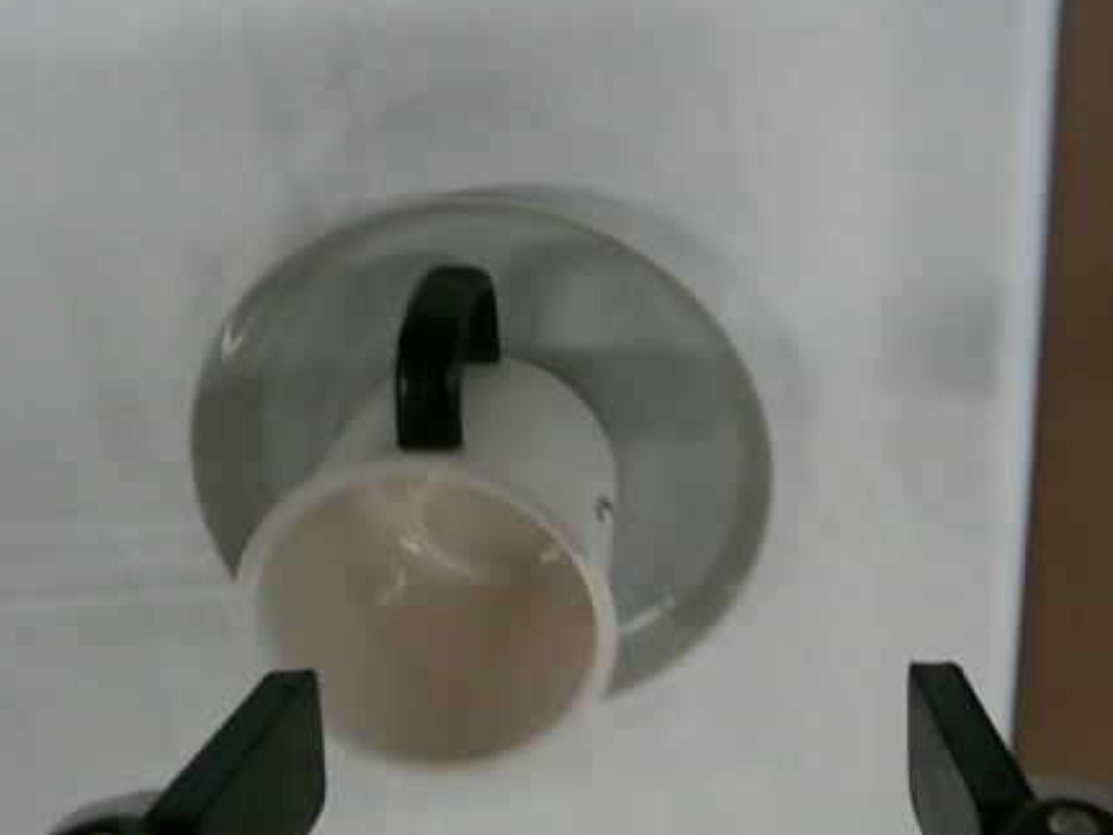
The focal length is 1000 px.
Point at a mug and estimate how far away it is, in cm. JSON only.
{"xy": [426, 573], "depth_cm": 32.2}
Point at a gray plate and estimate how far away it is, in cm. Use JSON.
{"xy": [586, 310], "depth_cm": 29.7}
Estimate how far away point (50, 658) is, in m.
0.350
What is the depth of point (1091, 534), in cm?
32.9
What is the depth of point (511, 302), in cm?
29.7
